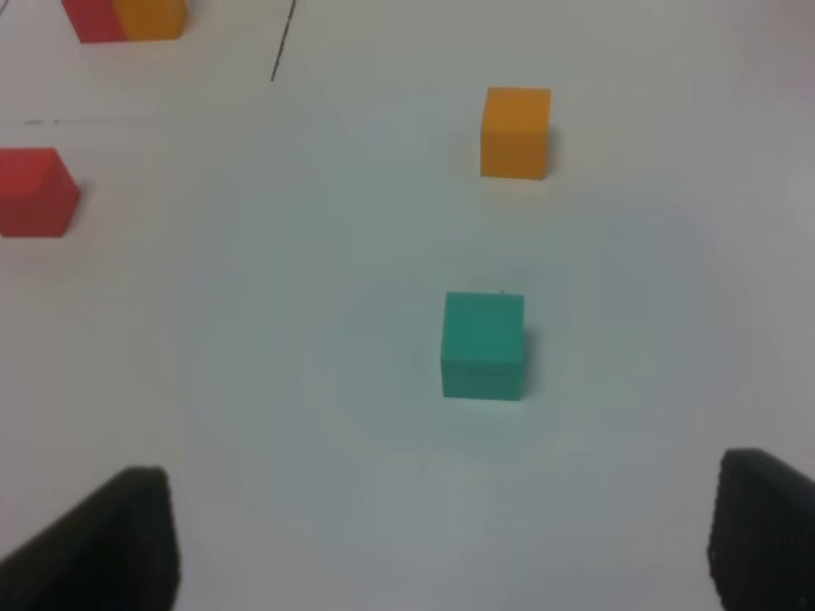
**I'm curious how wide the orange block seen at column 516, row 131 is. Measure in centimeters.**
4.1 centimeters

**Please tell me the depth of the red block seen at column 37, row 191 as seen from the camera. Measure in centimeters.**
48.0 centimeters

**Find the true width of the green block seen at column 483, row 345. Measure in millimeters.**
42 millimeters

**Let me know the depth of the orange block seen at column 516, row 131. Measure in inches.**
18.7 inches

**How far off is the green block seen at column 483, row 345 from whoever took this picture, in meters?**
0.387 meters

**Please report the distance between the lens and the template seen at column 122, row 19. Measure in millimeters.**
610 millimeters

